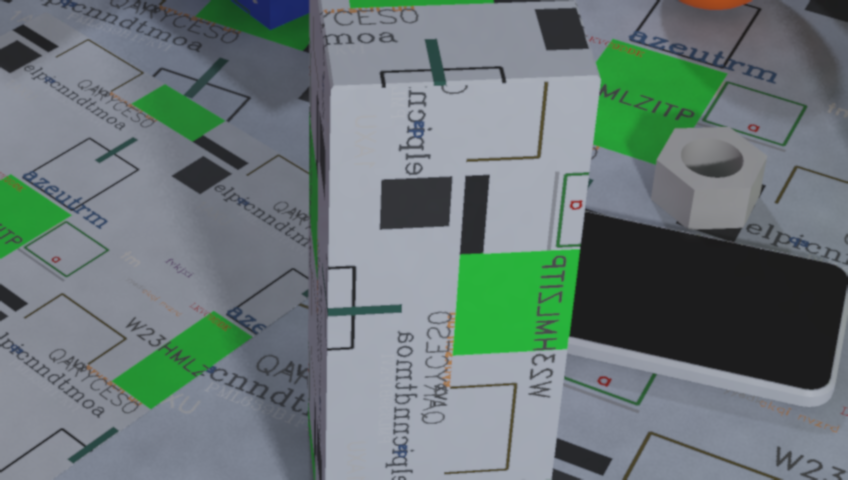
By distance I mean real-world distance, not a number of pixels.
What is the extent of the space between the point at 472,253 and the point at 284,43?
327 millimetres

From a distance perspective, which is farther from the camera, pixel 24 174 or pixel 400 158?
pixel 24 174

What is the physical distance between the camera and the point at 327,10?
21.26 inches

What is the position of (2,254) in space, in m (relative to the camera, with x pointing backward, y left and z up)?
(-0.753, 0.159, -0.005)

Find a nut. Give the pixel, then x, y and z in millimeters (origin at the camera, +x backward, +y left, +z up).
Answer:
[708, 178], at (-773, -110, 24)

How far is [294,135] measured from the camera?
32.10 inches

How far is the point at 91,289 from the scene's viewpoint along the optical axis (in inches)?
29.15

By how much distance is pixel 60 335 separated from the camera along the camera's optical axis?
0.72 metres

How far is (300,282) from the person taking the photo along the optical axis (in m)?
0.75

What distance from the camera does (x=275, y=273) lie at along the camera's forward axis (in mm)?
751

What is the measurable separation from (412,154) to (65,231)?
0.27 metres

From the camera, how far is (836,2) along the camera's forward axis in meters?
0.91

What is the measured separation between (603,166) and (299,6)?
160mm

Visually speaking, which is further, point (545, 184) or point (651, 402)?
point (651, 402)

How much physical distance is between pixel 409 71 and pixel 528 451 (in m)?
0.15

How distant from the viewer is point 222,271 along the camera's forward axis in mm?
751

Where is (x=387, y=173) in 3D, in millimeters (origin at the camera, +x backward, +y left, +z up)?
(-535, 10, 18)

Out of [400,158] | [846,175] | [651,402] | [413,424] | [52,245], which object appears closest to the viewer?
[400,158]
